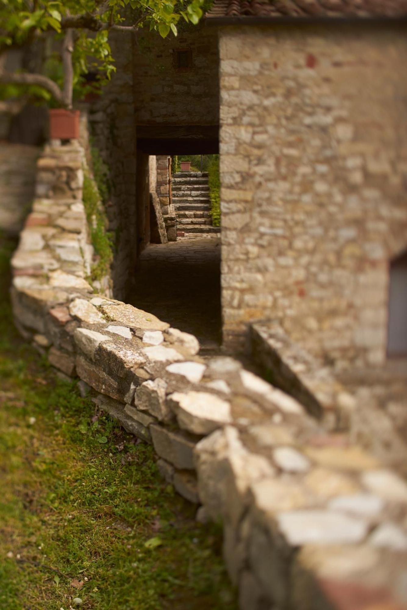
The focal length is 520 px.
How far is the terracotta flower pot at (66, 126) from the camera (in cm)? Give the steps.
Opposite edges: (64, 108), (64, 140)
Real size ≈ 29.2 cm
Size in the image = 140 − 108 = 32 px
Depth = focal length × real size / size in the image = 520 × 29.2 / 32 = 474.5 cm
